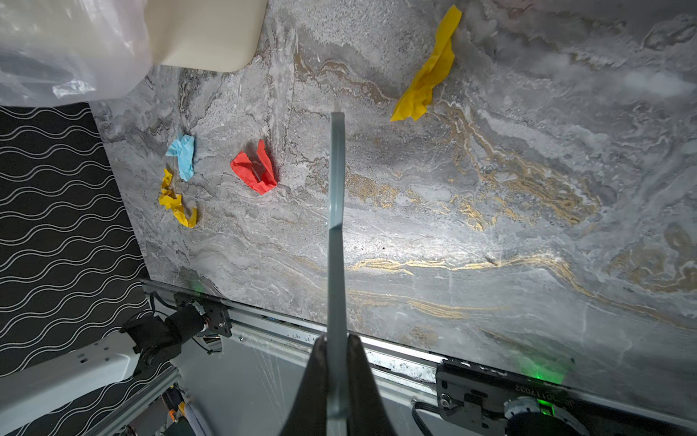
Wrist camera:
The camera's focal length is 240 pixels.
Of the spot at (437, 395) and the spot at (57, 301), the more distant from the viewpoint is the spot at (57, 301).
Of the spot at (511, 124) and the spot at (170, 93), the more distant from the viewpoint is the spot at (170, 93).
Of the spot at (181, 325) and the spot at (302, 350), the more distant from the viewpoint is the spot at (181, 325).
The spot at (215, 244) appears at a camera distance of 469 mm.
